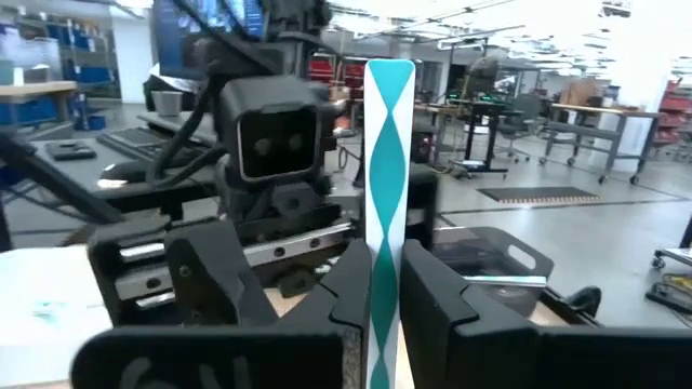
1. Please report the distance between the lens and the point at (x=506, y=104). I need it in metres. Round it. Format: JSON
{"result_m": 4.8}
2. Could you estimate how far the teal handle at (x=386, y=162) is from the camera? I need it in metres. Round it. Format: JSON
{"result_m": 0.1}
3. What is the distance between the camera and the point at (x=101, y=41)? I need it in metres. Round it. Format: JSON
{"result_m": 4.1}
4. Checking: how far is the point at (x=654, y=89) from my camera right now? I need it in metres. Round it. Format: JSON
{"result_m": 4.4}
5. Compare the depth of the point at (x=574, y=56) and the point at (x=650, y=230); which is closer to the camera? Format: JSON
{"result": "point at (x=650, y=230)"}
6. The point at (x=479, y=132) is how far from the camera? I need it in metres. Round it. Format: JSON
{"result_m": 4.9}
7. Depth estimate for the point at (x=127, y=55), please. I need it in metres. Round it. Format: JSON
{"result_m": 4.3}
